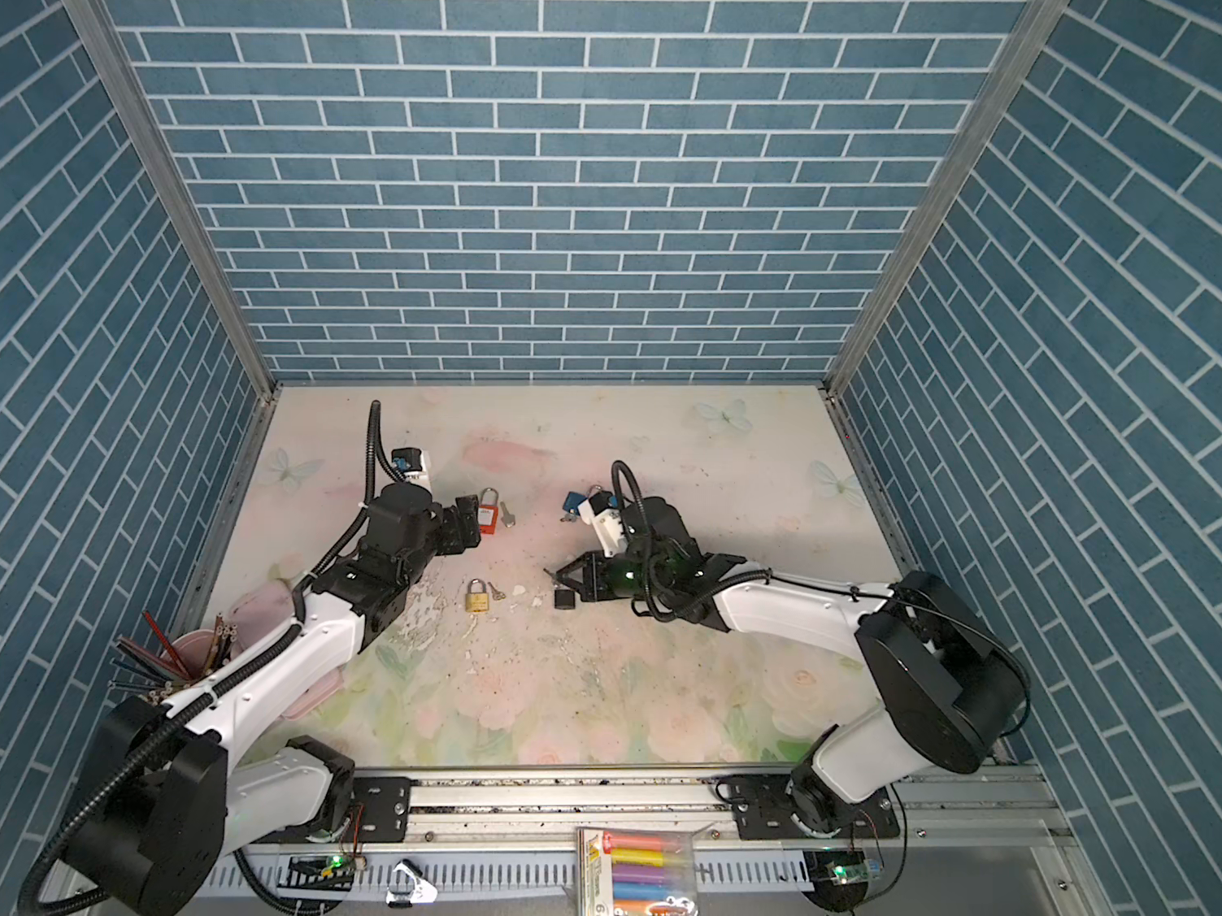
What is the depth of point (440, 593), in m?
0.943
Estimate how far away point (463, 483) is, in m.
1.090
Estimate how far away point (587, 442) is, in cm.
114.3
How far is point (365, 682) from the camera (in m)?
0.859
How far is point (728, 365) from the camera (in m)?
1.254
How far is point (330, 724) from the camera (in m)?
0.820
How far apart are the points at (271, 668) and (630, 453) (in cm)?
77.6
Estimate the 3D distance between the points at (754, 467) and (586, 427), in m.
0.319
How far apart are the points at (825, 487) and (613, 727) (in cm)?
58.5
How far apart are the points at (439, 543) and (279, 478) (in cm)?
48.1
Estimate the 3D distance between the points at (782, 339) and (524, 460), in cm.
57.2
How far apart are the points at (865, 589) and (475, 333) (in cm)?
83.7
